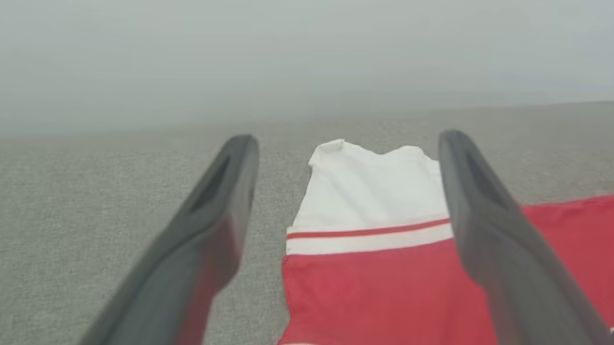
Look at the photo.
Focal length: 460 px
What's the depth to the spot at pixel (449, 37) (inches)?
24.9 in.
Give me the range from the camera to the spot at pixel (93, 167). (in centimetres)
38.0 cm.
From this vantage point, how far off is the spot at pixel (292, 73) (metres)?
0.625 m.
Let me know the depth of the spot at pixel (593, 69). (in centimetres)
71.1 cm.
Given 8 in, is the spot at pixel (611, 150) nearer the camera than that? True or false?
False.
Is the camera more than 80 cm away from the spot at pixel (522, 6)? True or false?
False.
